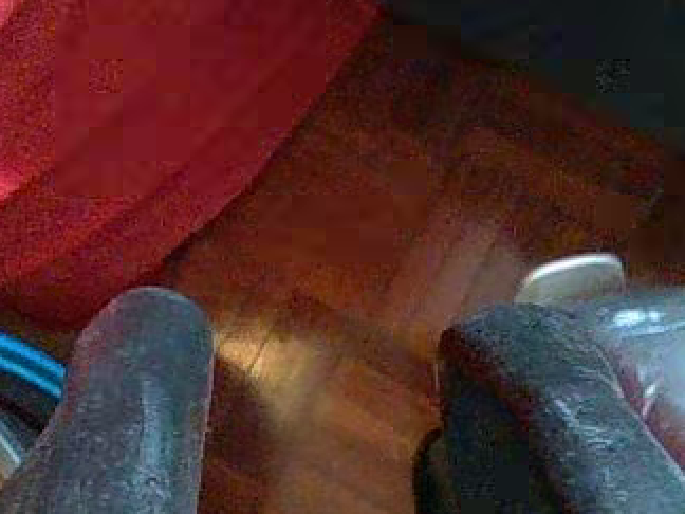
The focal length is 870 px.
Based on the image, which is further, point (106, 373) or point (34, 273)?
point (34, 273)

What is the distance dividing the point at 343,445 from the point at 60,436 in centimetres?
49.2

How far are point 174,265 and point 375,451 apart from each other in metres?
0.180

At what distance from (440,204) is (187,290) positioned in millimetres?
176

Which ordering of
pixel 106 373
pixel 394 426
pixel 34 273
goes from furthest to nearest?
1. pixel 394 426
2. pixel 34 273
3. pixel 106 373

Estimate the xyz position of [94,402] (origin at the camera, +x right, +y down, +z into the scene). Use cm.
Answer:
(-2.1, 1.2, 7.1)

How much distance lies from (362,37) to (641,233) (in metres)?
0.216

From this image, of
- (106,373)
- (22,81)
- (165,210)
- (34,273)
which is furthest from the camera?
(165,210)

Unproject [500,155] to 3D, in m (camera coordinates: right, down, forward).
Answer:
(0.099, -0.065, 0.559)

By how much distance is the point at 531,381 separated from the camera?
0.079m

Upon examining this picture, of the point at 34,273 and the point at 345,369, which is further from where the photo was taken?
the point at 345,369

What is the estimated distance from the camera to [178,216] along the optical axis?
49.4cm

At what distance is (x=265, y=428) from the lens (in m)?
0.550

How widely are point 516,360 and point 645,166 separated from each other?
1.655 ft

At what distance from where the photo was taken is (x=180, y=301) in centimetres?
9.8

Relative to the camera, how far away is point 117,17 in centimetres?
34.0

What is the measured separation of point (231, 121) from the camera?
0.473 m

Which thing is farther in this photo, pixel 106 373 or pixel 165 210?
pixel 165 210

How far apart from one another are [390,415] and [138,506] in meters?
0.495

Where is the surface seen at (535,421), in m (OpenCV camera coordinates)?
(0.016, 0.014, 0.073)

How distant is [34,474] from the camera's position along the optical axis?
6.3cm

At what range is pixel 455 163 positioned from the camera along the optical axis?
1.840 ft

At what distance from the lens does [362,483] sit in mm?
543
